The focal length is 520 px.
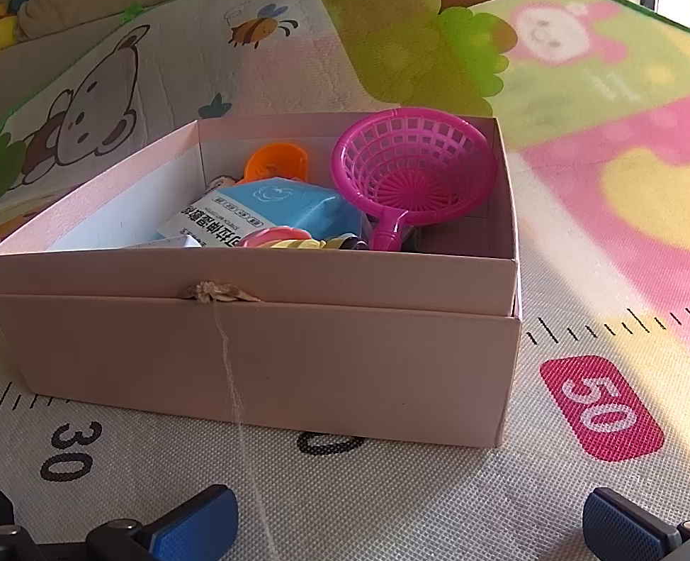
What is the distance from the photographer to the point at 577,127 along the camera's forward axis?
37.9 cm

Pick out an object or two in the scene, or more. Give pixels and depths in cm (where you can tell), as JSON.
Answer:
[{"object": "pink cardboard box", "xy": [261, 363], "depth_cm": 16.3}, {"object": "frayed thread", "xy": [240, 398]}, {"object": "orange toy", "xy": [275, 161], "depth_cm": 32.4}, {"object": "printed play mat", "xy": [651, 228], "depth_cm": 28.3}, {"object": "magenta plastic strainer", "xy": [414, 168], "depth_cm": 28.6}, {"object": "blue packet", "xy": [275, 210], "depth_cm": 23.7}]

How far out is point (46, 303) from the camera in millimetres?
173

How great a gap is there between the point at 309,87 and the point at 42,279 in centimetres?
37.6

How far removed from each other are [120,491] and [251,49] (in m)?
0.486

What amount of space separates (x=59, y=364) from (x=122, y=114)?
0.524 metres

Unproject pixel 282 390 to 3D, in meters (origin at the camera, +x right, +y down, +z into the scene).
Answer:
(-0.021, 0.035, 0.167)

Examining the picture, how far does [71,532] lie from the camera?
0.468ft

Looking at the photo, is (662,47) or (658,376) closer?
(658,376)

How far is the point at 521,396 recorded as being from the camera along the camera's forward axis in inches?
7.36

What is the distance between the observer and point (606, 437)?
0.163 metres

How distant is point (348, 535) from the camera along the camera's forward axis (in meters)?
0.140

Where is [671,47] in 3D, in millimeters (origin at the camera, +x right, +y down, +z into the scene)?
(286, -230, 384)

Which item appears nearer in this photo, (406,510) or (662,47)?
(406,510)

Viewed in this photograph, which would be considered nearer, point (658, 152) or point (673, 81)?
point (658, 152)

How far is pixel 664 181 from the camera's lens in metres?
0.312

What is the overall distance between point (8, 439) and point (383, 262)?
0.566ft

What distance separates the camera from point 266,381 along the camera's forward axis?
0.167 m
